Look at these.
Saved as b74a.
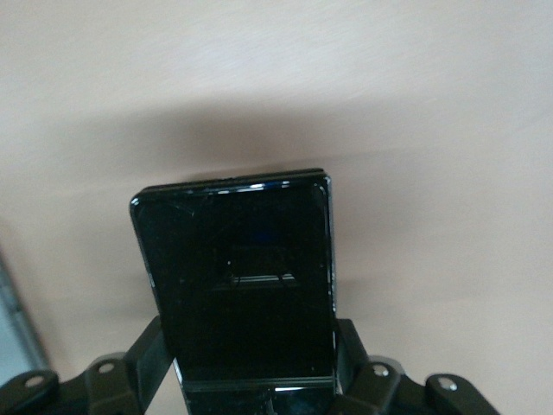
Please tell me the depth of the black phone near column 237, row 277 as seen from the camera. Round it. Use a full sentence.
The camera depth at the black phone near column 237, row 277 is 13 cm.

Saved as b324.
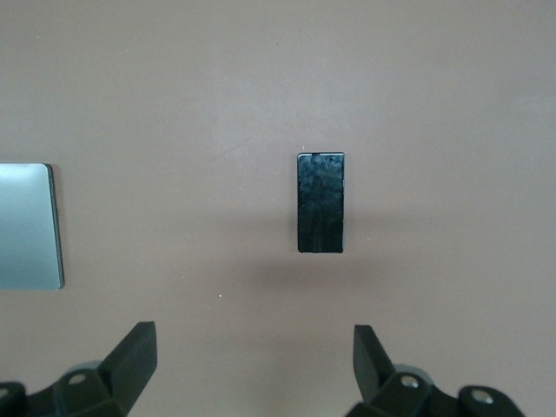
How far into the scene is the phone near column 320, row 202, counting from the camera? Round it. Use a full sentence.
The camera sees the phone near column 320, row 202 at a depth of 52 cm.

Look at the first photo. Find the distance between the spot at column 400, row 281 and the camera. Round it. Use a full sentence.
Relative to the camera, the spot at column 400, row 281 sits at a depth of 18 cm.

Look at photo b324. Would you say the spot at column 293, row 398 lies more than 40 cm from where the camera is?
Yep

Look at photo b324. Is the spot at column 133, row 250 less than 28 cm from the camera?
Nope

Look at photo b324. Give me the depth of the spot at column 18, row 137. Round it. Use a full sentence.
Along the camera's viewing axis, the spot at column 18, row 137 is 54 cm out.

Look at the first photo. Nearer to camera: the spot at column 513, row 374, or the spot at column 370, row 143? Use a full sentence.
For the spot at column 513, row 374 versus the spot at column 370, row 143, closer to the camera is the spot at column 370, row 143.

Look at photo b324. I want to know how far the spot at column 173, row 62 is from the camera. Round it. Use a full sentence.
Along the camera's viewing axis, the spot at column 173, row 62 is 51 cm out.

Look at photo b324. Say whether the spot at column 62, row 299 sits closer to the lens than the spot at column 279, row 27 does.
Nope

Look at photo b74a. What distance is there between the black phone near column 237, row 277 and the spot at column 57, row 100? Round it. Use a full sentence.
From the black phone near column 237, row 277 to the spot at column 57, row 100 it is 12 cm.

